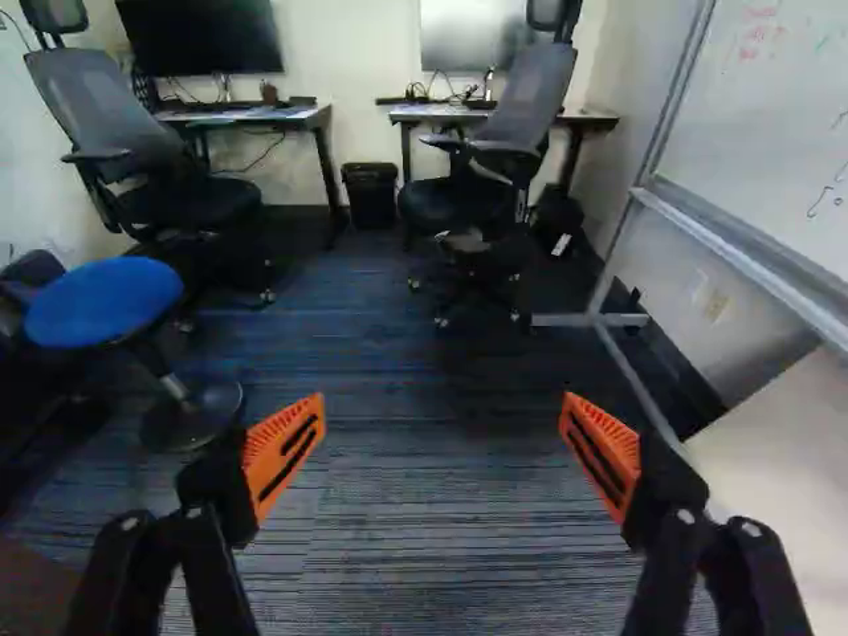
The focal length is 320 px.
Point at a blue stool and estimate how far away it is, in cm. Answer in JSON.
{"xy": [106, 302], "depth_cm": 74.7}
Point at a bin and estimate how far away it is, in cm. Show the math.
Position in the image: (371, 194)
Edges: (369, 163), (369, 229)
Size in pixels = 229 - 163 = 66 px
Real size ≈ 44.2 cm
Depth = focal length * real size / size in pixels = 320 * 44.2 / 66 = 214.3 cm
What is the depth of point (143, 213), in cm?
124.6
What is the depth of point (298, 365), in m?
1.342
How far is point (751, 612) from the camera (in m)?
0.079
